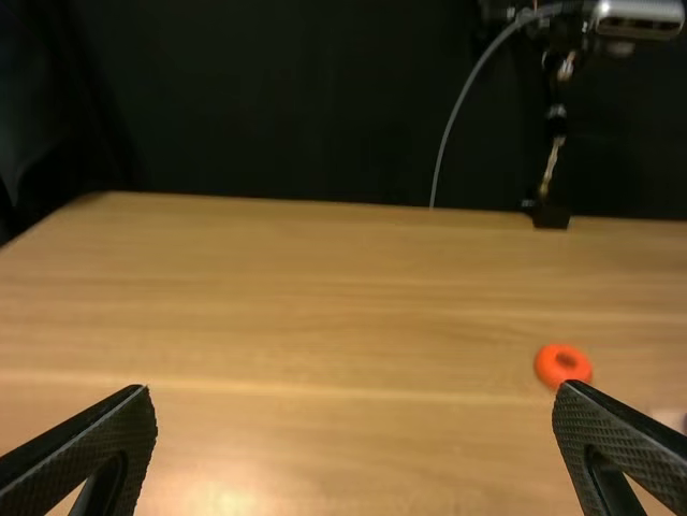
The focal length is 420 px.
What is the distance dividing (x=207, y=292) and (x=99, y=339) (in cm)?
10.4

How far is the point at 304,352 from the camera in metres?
0.363

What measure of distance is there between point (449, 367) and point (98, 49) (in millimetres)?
666

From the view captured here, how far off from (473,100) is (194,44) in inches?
16.83

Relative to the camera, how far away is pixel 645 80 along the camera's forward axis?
2.040ft

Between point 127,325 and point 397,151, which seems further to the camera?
point 397,151

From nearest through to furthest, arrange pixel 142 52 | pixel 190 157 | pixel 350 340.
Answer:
pixel 350 340 < pixel 142 52 < pixel 190 157

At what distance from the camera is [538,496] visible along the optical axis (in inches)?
10.35

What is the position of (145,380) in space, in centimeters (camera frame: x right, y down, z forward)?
(-15.9, 9.8, 32.9)

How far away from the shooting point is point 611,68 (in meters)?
0.616

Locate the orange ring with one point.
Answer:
(564,367)

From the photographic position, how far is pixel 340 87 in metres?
0.642

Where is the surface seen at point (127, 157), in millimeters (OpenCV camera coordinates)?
(-374, -167, 709)

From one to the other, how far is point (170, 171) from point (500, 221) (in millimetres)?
547

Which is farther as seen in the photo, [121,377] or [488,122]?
[488,122]

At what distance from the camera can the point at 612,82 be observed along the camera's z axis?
625mm

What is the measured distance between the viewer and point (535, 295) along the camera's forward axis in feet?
1.473

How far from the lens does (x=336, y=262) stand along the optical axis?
48.7cm
